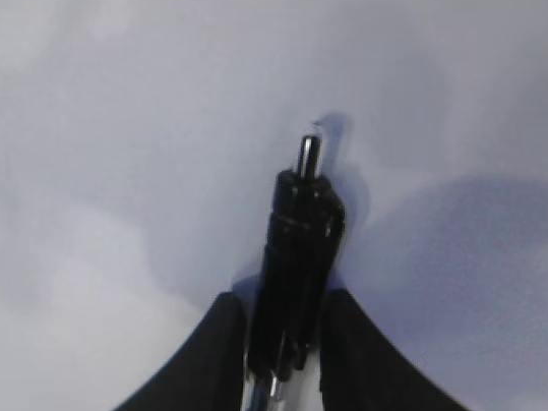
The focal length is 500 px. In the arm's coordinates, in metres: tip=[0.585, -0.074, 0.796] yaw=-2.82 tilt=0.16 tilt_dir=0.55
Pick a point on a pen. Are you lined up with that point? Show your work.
Pen: at (307, 216)
Where the gripper would land: (278, 305)
Error right in the picture ≈ 0.007 m
Error up in the picture ≈ 0.031 m
Picture right, in the arm's axes = (cos(yaw), sin(yaw)) = (cos(-2.82), sin(-2.82)) = (-0.949, -0.316)
Picture up, in the arm's axes = (-sin(yaw), cos(yaw)) = (0.316, -0.949)
Move = error right × picture right + error up × picture up = 0.007 × (-0.949, -0.316) + 0.031 × (0.316, -0.949) = (0.003, -0.032) m
New position = tip + move = (0.585, -0.074) + (0.003, -0.032) = (0.588, -0.106) m
Length of the move = √(0.003² + (-0.032)²) = 0.032 m
Lined up (within 0.02 m)? 0.032 ≥ 0.02, so no
